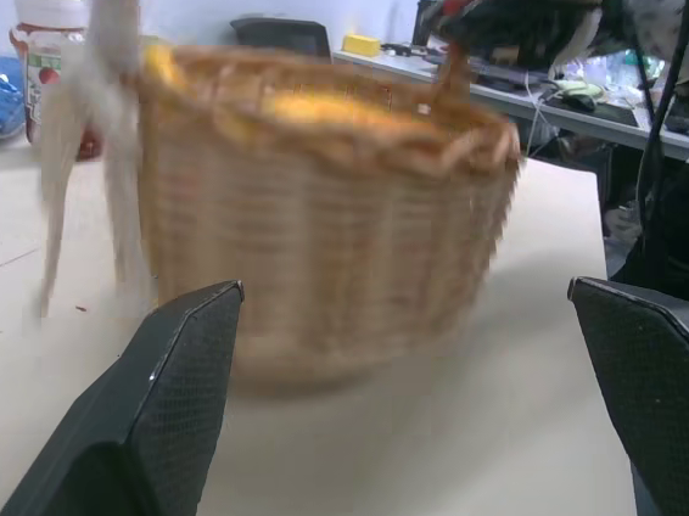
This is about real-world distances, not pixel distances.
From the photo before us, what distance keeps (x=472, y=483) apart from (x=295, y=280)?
13.2 centimetres

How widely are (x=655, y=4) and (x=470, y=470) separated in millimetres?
305

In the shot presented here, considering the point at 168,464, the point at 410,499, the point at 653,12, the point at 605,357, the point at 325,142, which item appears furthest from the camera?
the point at 653,12

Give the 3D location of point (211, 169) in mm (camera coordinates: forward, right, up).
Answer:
(164, -45, 30)

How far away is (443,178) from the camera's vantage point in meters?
0.175

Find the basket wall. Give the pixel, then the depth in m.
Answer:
[315, 211], 0.169 m

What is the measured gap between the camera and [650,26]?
304mm

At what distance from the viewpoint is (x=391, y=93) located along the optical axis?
29.5cm

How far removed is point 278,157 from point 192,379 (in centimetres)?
10.0

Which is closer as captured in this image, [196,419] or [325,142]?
[196,419]

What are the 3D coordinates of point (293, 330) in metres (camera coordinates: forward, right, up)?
(0.198, -0.021, -0.030)

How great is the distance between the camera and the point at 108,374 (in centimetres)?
6.6

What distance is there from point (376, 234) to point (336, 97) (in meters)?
0.154

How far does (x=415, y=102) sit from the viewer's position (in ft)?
0.954

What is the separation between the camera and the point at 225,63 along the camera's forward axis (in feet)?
0.894

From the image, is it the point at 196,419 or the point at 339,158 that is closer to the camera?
the point at 196,419

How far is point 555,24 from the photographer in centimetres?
28.1

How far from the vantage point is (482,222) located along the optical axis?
0.670 ft
